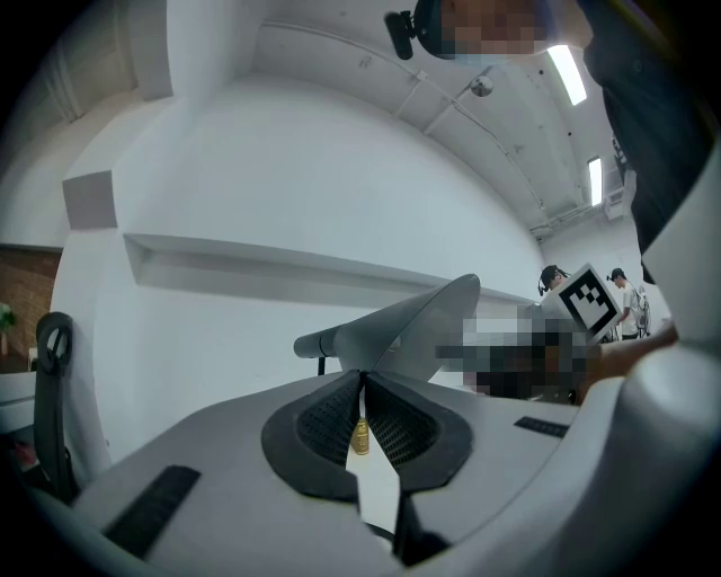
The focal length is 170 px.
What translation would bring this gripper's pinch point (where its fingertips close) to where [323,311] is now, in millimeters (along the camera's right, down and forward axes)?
(-165, 47, 588)

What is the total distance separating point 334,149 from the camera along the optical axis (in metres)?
0.739

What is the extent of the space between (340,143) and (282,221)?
2.073 ft

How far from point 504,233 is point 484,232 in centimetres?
58.6

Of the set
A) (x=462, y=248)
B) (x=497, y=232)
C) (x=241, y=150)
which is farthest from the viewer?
(x=497, y=232)

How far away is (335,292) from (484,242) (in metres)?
1.265

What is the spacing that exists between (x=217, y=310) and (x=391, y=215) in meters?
0.844

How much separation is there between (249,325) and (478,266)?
4.387 ft

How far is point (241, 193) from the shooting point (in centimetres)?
49.9

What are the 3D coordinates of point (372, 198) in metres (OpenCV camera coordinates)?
(0.052, -0.422, 0.752)

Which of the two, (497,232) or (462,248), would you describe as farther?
(497,232)

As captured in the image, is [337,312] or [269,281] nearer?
[269,281]

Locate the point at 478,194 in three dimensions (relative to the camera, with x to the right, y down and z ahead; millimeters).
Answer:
(1223, -980, 1445)

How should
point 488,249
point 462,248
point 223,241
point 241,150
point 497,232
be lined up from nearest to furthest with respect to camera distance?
1. point 223,241
2. point 241,150
3. point 462,248
4. point 488,249
5. point 497,232

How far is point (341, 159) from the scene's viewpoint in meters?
0.740

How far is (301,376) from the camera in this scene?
0.593m

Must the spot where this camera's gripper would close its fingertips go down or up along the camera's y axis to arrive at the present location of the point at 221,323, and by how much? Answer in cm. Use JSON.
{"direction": "down", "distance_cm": 8.1}

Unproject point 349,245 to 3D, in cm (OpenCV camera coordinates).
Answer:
(-4.5, -16.3, 63.8)

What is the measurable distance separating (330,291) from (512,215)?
9.640 ft

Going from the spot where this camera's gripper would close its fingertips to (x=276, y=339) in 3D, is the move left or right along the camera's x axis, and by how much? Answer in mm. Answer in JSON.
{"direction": "left", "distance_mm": 331}

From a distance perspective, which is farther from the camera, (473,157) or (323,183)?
(473,157)

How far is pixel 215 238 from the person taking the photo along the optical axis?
1.432ft

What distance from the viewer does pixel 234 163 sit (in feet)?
1.650

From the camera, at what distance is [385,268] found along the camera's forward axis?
0.716 metres

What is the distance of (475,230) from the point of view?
3.806 feet

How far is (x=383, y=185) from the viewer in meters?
0.814

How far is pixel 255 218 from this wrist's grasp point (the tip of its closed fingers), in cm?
61.9
